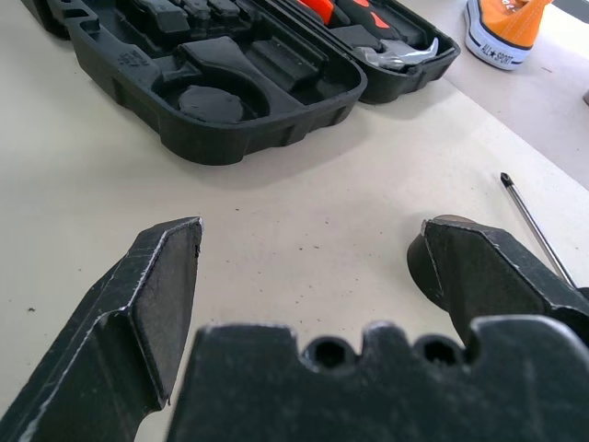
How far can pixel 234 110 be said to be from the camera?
187mm

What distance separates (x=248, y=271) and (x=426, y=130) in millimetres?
194

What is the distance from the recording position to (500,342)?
0.049 meters

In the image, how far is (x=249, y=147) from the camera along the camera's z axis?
0.596ft

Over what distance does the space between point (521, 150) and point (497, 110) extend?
61mm

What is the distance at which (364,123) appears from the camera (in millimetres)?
254

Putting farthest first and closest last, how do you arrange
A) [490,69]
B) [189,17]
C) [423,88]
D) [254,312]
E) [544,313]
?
[490,69] → [423,88] → [189,17] → [254,312] → [544,313]

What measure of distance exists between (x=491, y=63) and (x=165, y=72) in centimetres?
38.0

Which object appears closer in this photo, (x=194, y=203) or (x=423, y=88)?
(x=194, y=203)

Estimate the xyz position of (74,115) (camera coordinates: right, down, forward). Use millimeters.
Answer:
(-106, -49, 175)

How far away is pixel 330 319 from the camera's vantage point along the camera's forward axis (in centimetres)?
14.8

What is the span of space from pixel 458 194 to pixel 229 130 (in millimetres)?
153

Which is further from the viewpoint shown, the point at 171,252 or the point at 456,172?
the point at 456,172

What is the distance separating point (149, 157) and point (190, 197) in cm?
3.1

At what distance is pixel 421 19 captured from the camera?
1.100 ft

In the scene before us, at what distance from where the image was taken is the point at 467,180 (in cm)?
24.7

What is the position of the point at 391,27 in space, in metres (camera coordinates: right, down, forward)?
(0.085, -0.163, 0.312)

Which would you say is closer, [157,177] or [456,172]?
[157,177]

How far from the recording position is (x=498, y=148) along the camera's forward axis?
0.951ft

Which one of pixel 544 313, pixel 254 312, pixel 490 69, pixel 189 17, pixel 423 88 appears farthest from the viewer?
pixel 490 69

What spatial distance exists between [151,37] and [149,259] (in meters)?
0.199

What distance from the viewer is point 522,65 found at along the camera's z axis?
448 millimetres

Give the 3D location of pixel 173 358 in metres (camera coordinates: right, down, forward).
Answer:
(-0.024, 0.028, 0.072)
